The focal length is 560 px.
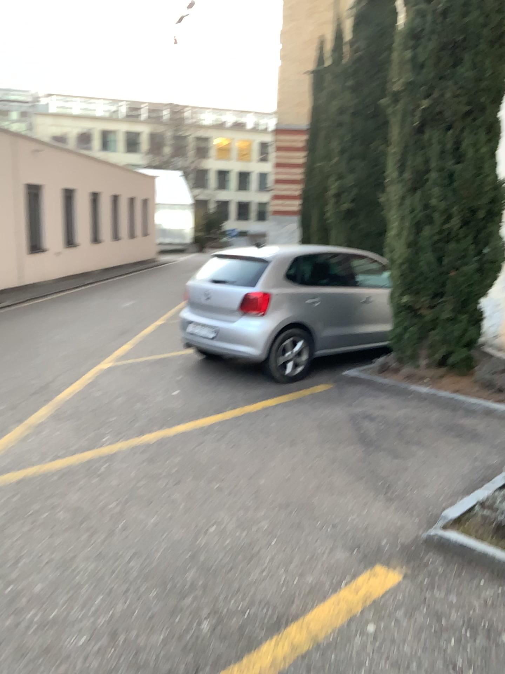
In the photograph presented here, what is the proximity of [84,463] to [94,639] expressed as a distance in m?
1.83

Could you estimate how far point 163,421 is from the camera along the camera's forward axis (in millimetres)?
4891

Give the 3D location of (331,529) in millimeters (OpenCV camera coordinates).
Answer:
(438, 1092, 3080)

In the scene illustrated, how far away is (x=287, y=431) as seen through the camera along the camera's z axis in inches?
185

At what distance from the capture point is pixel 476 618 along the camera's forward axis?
7.84ft

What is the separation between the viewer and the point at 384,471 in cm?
388

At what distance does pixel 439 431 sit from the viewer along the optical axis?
475 cm

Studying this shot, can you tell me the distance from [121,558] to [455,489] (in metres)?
2.10

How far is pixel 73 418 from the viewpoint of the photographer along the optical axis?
4875mm

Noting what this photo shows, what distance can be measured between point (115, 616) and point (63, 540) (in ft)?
2.35

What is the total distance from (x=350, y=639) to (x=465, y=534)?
1007 millimetres

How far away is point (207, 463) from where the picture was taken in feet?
13.0

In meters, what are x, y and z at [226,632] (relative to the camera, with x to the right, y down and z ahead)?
(-0.10, 1.21, 2.25)

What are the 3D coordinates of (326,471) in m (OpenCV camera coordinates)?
(0.51, 0.97, 3.87)

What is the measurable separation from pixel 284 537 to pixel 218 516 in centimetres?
42

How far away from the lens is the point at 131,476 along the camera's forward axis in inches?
146

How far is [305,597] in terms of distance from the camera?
246 centimetres
